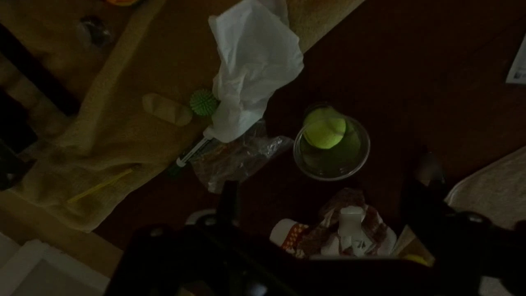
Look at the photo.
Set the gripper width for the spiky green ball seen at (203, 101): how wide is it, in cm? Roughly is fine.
4 centimetres.
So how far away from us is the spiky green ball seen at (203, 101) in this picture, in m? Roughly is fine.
0.43 metres.
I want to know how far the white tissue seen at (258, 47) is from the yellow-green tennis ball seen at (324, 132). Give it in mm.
142 millimetres.
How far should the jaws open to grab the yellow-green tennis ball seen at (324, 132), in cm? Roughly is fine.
5 centimetres.
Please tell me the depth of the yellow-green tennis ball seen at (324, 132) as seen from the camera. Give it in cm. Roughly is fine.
41 centimetres.
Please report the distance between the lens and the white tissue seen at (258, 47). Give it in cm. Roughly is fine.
38 centimetres.
